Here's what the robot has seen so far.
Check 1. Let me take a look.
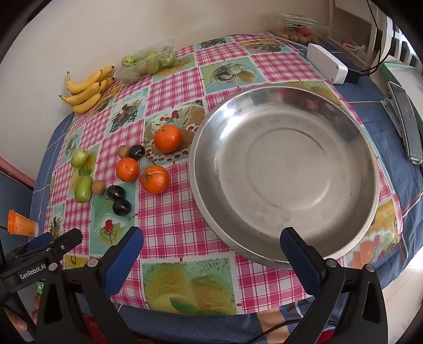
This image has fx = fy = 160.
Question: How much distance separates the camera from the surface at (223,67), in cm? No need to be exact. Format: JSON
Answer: {"answer_cm": 28}

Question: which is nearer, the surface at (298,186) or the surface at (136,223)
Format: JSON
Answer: {"answer": "surface at (298,186)"}

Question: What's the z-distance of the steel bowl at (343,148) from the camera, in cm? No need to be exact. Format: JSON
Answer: {"answer_cm": 16}

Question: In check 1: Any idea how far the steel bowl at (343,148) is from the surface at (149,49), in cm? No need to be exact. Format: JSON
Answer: {"answer_cm": 56}

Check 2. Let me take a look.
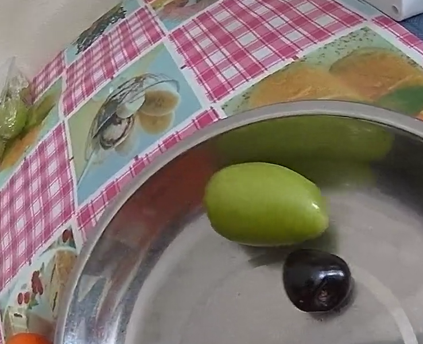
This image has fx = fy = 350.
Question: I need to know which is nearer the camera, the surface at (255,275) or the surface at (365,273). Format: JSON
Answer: {"answer": "surface at (365,273)"}

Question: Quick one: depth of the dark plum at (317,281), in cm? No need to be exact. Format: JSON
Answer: {"answer_cm": 12}

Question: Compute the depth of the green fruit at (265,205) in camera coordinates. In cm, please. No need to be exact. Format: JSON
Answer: {"answer_cm": 14}

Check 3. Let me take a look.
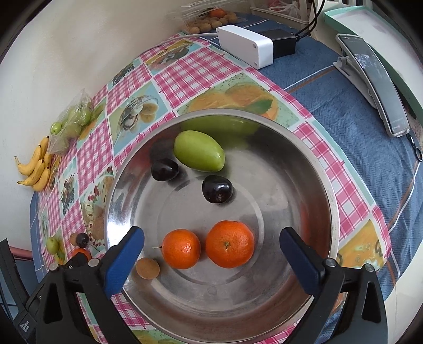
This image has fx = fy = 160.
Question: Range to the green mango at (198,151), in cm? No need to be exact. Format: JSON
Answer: {"answer_cm": 14}

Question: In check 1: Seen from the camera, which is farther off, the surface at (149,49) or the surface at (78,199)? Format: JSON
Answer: {"answer": "surface at (149,49)"}

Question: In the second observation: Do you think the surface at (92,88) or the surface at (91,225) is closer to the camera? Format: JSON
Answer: {"answer": "surface at (91,225)"}

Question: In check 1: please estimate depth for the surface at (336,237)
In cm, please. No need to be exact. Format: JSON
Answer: {"answer_cm": 12}

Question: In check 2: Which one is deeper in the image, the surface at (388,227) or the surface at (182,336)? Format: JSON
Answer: {"answer": "surface at (182,336)"}

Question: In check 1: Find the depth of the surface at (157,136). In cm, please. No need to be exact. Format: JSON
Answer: {"answer_cm": 20}

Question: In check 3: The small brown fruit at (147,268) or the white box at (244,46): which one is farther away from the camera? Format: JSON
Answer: {"answer": "white box"}

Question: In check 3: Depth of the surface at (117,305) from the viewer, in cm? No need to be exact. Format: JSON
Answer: {"answer_cm": 16}

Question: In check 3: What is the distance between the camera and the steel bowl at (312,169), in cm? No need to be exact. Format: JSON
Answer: {"answer_cm": 11}

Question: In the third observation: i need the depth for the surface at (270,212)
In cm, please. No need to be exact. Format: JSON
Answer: {"answer_cm": 14}

